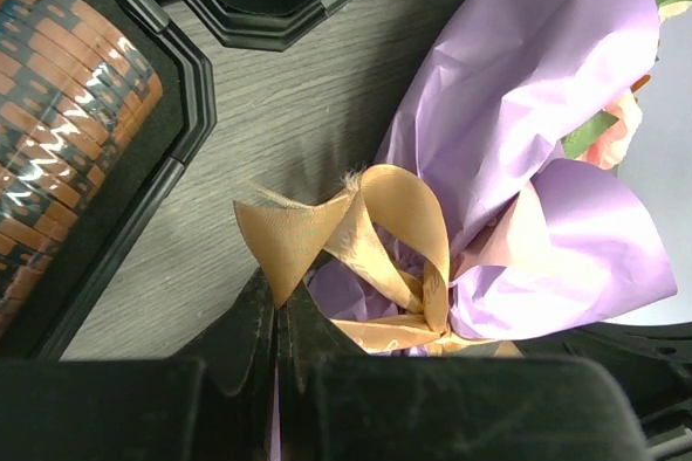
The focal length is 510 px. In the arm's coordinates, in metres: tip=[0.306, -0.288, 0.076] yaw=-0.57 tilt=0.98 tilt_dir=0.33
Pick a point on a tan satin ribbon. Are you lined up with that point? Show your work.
Tan satin ribbon: at (388, 199)
Going straight down, the gripper lands at: (166, 245)
Gap right in the picture ~ 0.078 m
Gap up in the picture ~ 0.016 m
Picture right, in the arm's axes = (cos(yaw), sin(yaw)) = (cos(-0.57), sin(-0.57)) = (0.842, -0.540)
Picture up, in the arm's axes = (-sin(yaw), cos(yaw)) = (0.540, 0.842)
Move = gap right * picture right + gap up * picture up = 0.078 * (0.842, -0.540) + 0.016 * (0.540, 0.842) = (0.074, -0.029) m
New position = tip + move = (0.306, -0.288) + (0.074, -0.029) = (0.380, -0.317) m
Length of the move = sqrt(0.074**2 + (-0.029)**2) = 0.079 m
Lined up (within 0.02 m)? 0.079 >= 0.02, so no
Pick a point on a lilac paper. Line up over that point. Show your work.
Lilac paper: at (543, 49)
Going straight down, the gripper lands at: (166, 245)
Gap right in the picture ~ 0.143 m
Gap up in the picture ~ 0.080 m
Picture right, in the arm's axes = (cos(yaw), sin(yaw)) = (cos(-0.57), sin(-0.57)) = (0.842, -0.540)
Picture up, in the arm's axes = (-sin(yaw), cos(yaw)) = (0.540, 0.842)
Move = gap right * picture right + gap up * picture up = 0.143 * (0.842, -0.540) + 0.080 * (0.540, 0.842) = (0.164, -0.010) m
New position = tip + move = (0.306, -0.288) + (0.164, -0.010) = (0.470, -0.298) m
Length of the move = sqrt(0.164**2 + (-0.010)**2) = 0.164 m
Lined up already (within 0.02 m)? 0.164 >= 0.02, so no
